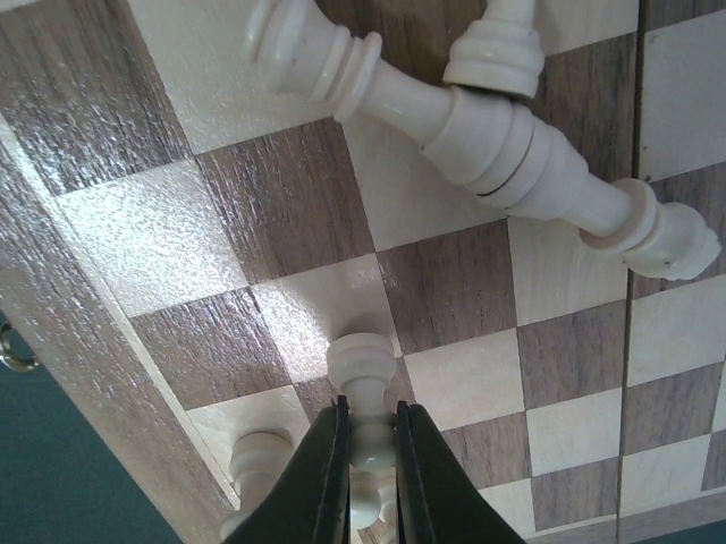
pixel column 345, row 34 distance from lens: 0.07 m
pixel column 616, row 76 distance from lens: 0.09 m
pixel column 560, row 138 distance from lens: 0.08 m
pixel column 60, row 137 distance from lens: 0.08 m
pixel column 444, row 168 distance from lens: 0.08 m
